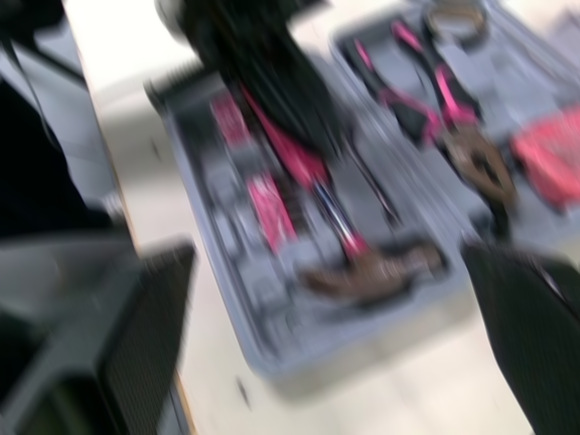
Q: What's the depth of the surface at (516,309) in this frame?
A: 7.9 cm
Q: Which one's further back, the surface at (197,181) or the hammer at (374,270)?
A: the surface at (197,181)
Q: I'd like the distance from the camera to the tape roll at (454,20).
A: 28.3 cm
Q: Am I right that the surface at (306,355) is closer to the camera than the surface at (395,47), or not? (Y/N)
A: Y
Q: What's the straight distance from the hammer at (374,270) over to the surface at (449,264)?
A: 3.8 cm
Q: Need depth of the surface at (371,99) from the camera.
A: 25.6 cm
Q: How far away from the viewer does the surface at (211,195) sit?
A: 24.8 cm
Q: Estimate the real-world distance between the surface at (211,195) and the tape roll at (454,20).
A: 21.7 cm
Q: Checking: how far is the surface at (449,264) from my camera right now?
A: 19.5 cm
